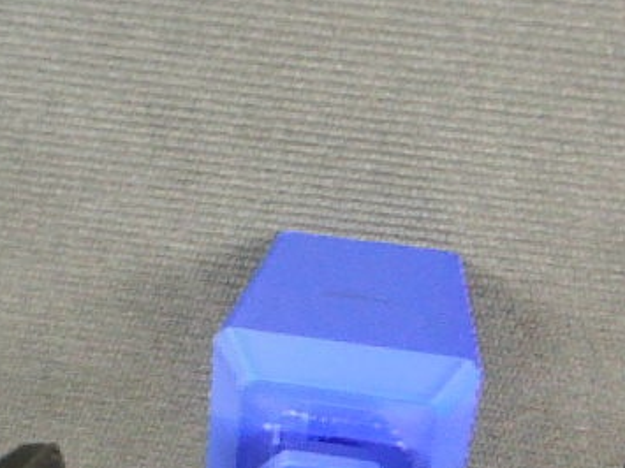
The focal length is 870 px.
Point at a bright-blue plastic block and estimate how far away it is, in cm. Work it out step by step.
Location: (344, 391)
Opposite edges: (211, 393), (473, 424)
Size in the image = sqrt((473 - 211)^2 + (424 - 393)^2) = 264 px
True size: about 4.5 cm
Distance = focal length * true size / size in the image = 870 * 4.5 / 264 = 14.8 cm
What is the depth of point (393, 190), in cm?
21.1
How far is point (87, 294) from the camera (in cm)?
22.7
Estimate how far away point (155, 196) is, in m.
0.217
